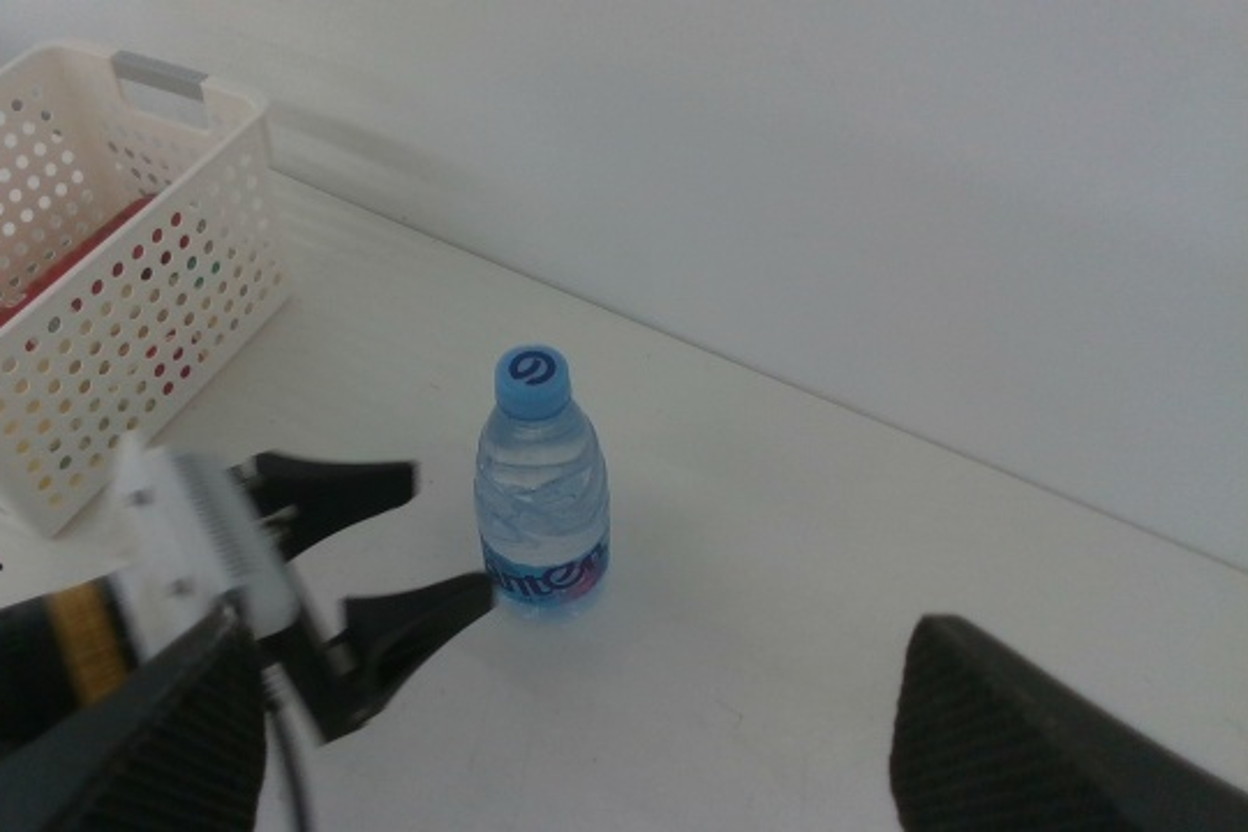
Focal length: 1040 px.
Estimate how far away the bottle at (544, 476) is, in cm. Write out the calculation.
Real size ≈ 6.1 cm
Edges: (474, 476), (606, 476)
Size in pixels = 606 − 474 = 132 px
Distance = focal length × real size / size in pixels = 1040 × 6.1 / 132 = 48.1 cm
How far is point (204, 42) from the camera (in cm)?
75.8
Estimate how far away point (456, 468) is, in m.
0.619
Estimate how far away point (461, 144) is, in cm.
67.3
